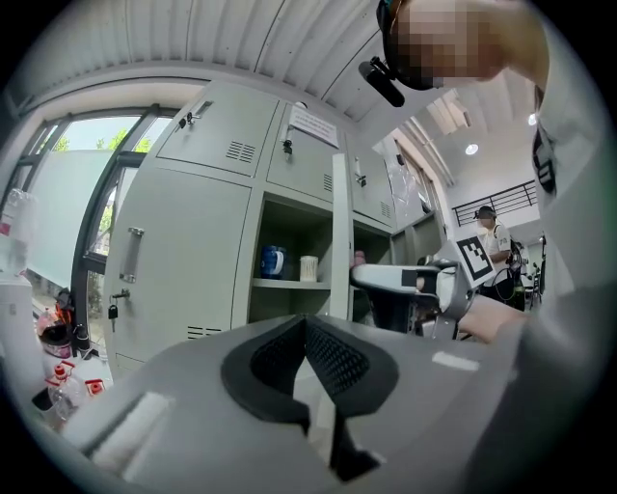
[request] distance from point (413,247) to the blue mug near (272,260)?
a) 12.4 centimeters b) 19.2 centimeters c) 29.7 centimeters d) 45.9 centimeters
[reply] d)
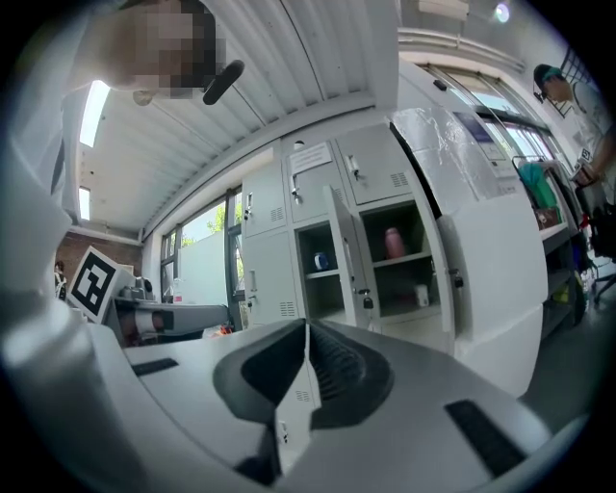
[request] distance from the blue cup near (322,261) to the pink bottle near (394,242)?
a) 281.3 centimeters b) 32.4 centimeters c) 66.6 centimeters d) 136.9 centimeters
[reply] b)
